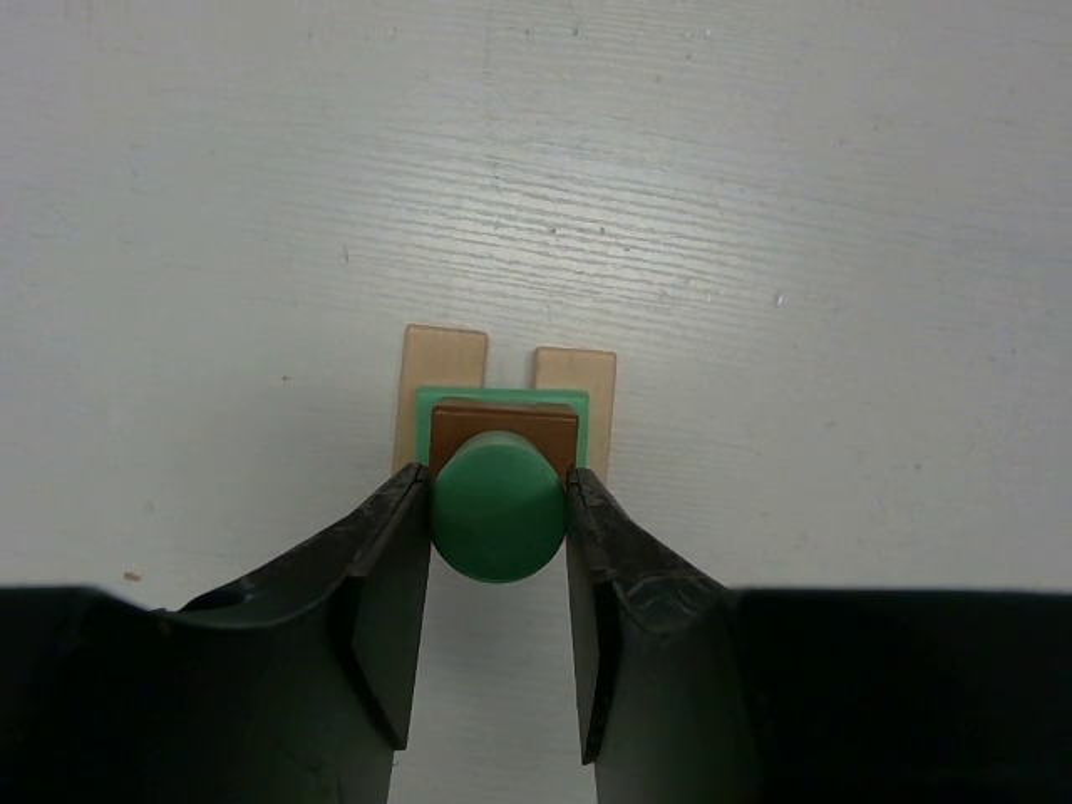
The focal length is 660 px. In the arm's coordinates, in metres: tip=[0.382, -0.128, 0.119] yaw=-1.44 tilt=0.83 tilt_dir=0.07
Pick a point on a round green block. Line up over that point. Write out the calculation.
Round green block: pixel (496, 494)
Spot straight below the gripper: (499, 482)
Error right in the picture ≈ -0.001 m
Error up in the picture ≈ -0.001 m
Picture right, in the arm's axes = (cos(yaw), sin(yaw)) = (cos(-1.44), sin(-1.44)) = (0.130, -0.991)
Picture up, in the arm's axes = (-sin(yaw), cos(yaw)) = (0.991, 0.130)
Move = error right · picture right + error up · picture up = -0.001 · (0.130, -0.991) + (-0.001) · (0.991, 0.130) = (-0.001, 0.001) m
Goal = tip + move = (0.382, -0.128) + (-0.001, 0.001) = (0.381, -0.127) m
Length of the move = √((-0.001)² + 0.001²) = 0.001 m
Already lined up (within 0.02 m)? 0.001 < 0.02, so yes
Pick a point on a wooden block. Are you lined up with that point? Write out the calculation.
Wooden block: pixel (441, 355)
Spot straight below the gripper: (499, 482)
Error right in the picture ≈ -0.020 m
Error up in the picture ≈ 0.030 m
Picture right, in the arm's axes = (cos(yaw), sin(yaw)) = (cos(-1.44), sin(-1.44)) = (0.130, -0.991)
Picture up, in the arm's axes = (-sin(yaw), cos(yaw)) = (0.991, 0.130)
Move = error right · picture right + error up · picture up = -0.020 · (0.130, -0.991) + 0.030 · (0.991, 0.130) = (0.027, 0.024) m
Goal = tip + move = (0.382, -0.128) + (0.027, 0.024) = (0.409, -0.104) m
Length of the move = √(0.027² + 0.024²) = 0.036 m
Lined up (within 0.02 m)? 0.036 ≥ 0.02, so no
